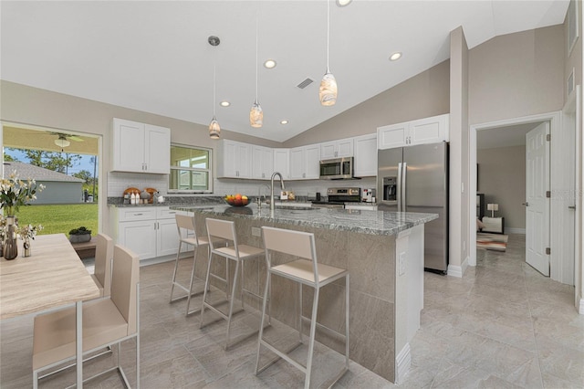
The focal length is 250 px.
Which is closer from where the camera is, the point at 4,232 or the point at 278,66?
the point at 4,232

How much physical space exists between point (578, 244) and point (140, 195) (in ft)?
18.3

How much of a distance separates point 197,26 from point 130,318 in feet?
10.2

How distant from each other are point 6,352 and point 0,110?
119 inches

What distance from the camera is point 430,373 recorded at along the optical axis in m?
1.57

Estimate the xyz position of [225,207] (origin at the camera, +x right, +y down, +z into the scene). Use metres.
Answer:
(-0.76, 0.15, 2.89)

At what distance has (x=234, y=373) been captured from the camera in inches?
62.7

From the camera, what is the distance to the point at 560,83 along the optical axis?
3.21 m

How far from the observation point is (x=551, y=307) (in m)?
2.46

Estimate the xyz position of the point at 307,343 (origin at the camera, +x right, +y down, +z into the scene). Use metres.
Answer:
(0.11, 1.11, 1.88)

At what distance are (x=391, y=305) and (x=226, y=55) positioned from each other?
355 centimetres

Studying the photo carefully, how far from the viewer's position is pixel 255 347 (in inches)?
73.5

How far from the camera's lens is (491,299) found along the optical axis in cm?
264

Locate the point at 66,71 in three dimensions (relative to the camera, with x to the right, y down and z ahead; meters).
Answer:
(-2.94, -1.60, 3.29)

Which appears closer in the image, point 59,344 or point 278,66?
point 59,344

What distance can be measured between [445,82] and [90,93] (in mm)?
5494

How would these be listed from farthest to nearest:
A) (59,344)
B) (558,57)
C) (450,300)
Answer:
(558,57)
(450,300)
(59,344)

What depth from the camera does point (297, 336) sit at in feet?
6.53

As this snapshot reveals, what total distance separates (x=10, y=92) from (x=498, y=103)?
653 centimetres

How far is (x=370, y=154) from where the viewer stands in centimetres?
482

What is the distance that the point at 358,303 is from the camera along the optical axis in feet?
5.39

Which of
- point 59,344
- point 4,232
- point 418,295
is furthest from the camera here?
point 418,295

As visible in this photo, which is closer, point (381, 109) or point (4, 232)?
point (4, 232)
